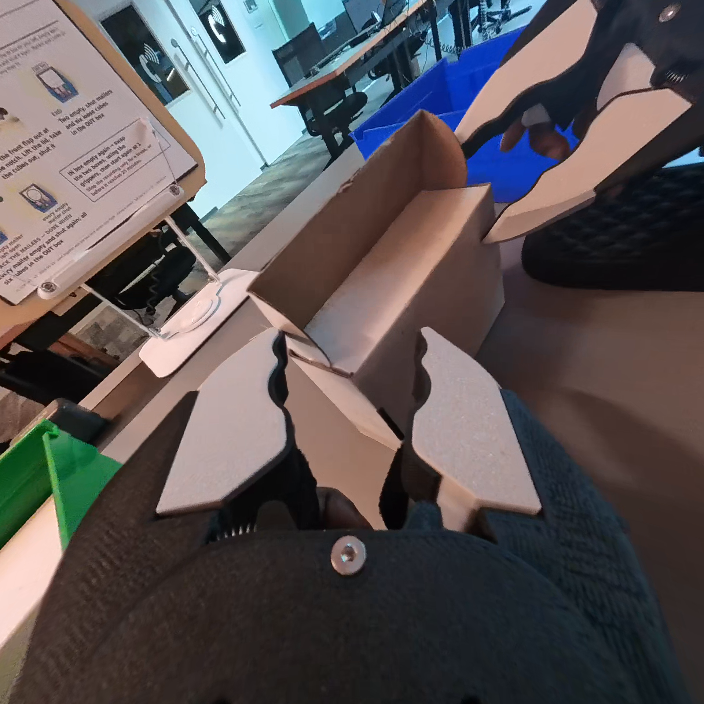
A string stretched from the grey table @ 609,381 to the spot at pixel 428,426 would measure 17.4cm.
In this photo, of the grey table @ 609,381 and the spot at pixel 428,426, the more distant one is the grey table @ 609,381.
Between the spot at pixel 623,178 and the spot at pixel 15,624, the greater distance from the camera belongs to the spot at pixel 15,624.
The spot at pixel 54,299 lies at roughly 36.0cm from the camera.
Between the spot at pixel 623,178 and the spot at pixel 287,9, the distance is 624.5cm.
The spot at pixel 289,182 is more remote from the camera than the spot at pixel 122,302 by 177.9cm.
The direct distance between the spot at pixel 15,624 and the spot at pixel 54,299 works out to 32.8cm.
